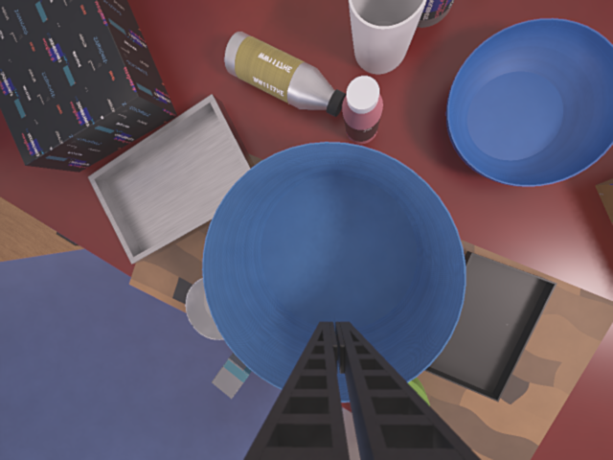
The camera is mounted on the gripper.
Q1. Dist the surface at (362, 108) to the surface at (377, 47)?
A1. 9.7 centimeters

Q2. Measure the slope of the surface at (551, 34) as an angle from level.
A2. 61 degrees

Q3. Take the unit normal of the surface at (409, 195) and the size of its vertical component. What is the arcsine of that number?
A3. 7 degrees

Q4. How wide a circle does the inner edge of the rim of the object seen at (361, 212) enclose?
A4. 24.8 centimeters

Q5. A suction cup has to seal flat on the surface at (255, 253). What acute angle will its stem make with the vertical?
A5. 76 degrees

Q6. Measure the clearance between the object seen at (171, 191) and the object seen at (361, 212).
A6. 1.5 centimeters

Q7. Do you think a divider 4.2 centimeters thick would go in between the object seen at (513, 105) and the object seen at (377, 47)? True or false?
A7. true

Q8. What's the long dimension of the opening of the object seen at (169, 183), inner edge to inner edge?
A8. 21.7 centimeters

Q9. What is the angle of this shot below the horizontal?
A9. 79 degrees

